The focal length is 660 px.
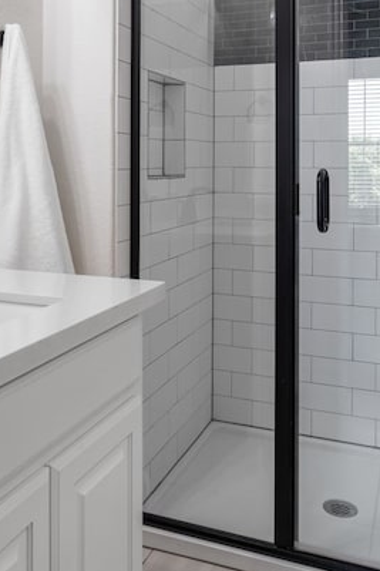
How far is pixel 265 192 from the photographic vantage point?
2.08m

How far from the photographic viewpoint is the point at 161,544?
2.15m

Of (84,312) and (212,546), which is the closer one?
(84,312)

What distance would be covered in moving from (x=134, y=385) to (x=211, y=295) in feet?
3.36

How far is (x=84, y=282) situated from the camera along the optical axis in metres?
1.42

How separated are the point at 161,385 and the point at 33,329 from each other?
130 centimetres

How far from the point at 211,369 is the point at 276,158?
91 cm

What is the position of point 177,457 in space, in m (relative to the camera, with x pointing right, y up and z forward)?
(-0.05, -0.57, 2.42)

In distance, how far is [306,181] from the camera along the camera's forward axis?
211 cm

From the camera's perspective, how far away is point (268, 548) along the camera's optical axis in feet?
6.76

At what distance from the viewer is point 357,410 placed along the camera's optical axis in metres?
2.39

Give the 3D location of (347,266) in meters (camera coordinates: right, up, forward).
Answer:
(0.54, 0.08, 2.31)

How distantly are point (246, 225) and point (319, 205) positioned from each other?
0.25 metres

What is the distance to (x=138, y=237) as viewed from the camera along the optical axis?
82.0 inches

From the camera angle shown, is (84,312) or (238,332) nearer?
(84,312)

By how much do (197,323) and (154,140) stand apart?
686mm

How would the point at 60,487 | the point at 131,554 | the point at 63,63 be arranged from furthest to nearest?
1. the point at 63,63
2. the point at 131,554
3. the point at 60,487

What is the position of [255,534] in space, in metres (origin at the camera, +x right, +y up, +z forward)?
(0.19, -0.71, 2.12)

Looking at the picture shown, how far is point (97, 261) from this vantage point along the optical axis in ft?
6.54

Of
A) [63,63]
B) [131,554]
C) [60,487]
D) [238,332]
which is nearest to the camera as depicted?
[60,487]

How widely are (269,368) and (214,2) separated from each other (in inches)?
48.8

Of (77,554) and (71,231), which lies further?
(71,231)

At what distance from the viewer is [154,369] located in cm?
226
